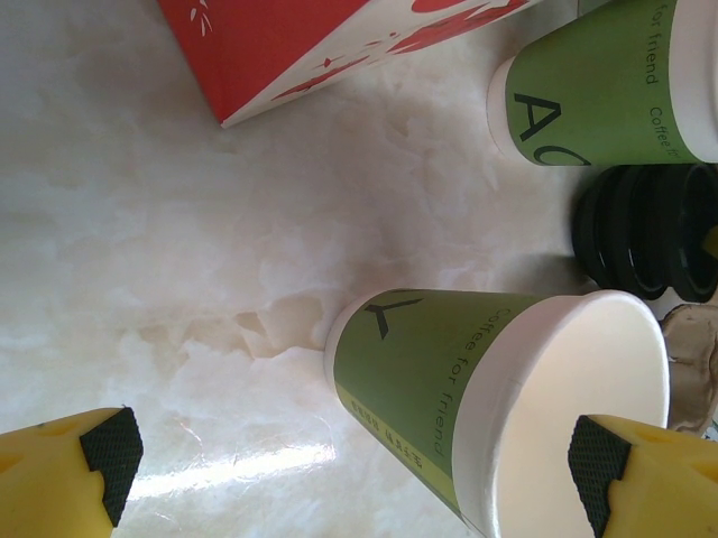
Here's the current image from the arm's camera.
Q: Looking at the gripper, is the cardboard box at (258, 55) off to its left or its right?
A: Left.
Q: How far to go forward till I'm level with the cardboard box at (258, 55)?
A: 6.2cm.
